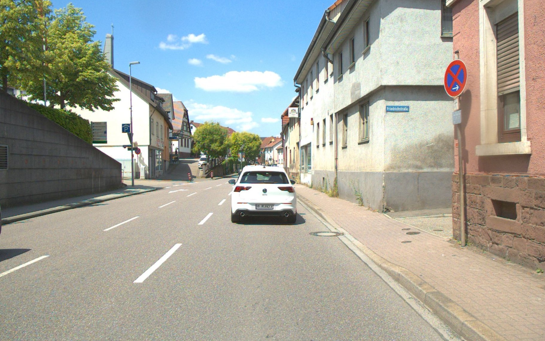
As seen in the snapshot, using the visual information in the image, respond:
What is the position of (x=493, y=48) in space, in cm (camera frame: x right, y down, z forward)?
(340, -178, 736)

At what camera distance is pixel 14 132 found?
17.6 meters

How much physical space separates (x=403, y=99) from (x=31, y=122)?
14.2 m

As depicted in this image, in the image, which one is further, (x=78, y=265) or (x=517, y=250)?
(x=78, y=265)

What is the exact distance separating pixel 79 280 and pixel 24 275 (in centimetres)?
85

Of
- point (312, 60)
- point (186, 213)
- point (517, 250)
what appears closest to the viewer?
point (517, 250)

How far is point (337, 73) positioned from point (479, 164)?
1234 cm

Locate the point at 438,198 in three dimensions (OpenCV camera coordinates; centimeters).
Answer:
(459, 75, 1333)

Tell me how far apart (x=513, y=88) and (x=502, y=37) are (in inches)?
32.1

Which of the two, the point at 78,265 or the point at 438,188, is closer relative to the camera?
the point at 78,265

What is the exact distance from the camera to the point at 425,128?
13.3 meters

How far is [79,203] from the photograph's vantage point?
65.0 feet

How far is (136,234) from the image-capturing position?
10.4 meters

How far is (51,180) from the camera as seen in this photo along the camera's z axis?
67.9ft

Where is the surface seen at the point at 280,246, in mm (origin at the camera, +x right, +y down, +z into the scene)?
(157, 1357, 9123)

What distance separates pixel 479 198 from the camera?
25.0 feet

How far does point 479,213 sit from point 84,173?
2126cm

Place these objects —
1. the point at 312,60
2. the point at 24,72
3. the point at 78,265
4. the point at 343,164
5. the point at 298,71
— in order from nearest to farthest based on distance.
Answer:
the point at 78,265 < the point at 343,164 < the point at 24,72 < the point at 312,60 < the point at 298,71

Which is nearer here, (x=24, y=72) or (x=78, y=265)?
(x=78, y=265)

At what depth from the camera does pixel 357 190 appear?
51.5 ft

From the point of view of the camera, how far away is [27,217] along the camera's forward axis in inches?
577

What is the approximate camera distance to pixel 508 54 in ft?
23.3

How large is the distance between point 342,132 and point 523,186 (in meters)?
12.8
